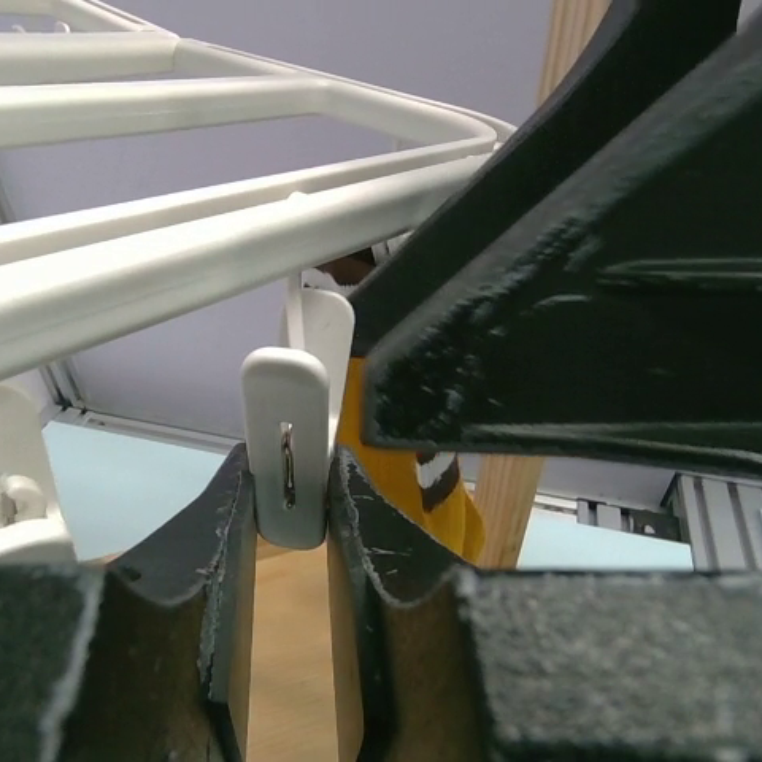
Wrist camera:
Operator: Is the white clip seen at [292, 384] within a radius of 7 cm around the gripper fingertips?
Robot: yes
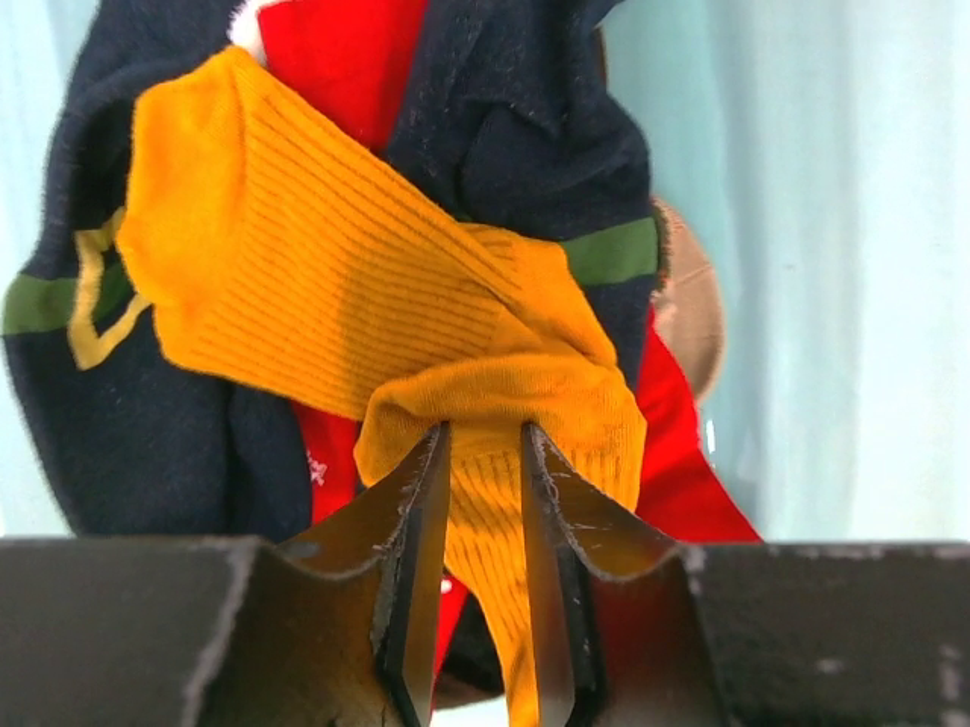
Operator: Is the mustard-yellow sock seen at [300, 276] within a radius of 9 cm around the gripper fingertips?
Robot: yes
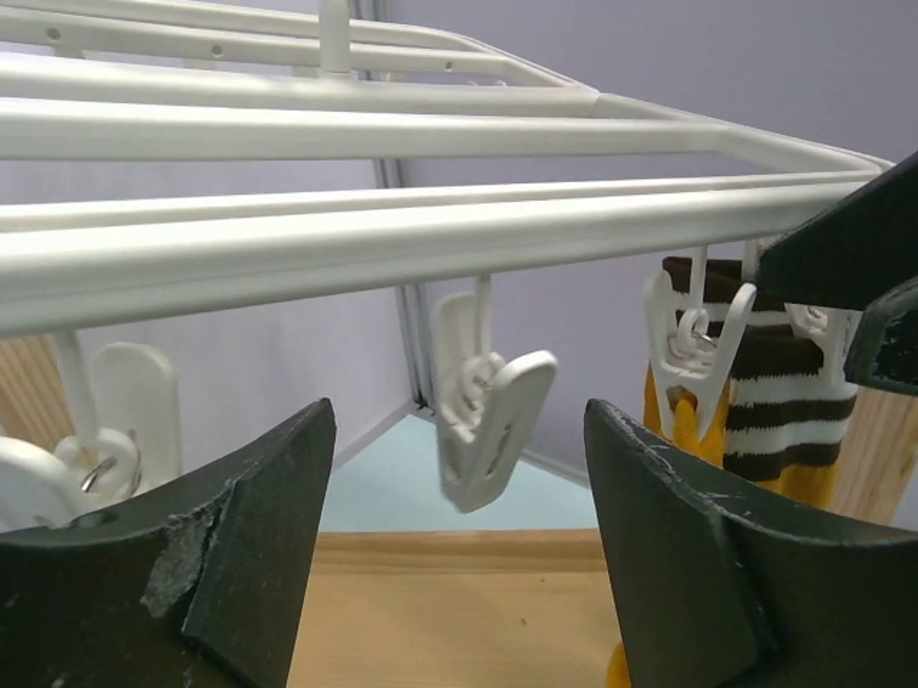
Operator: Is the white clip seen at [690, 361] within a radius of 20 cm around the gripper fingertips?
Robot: yes
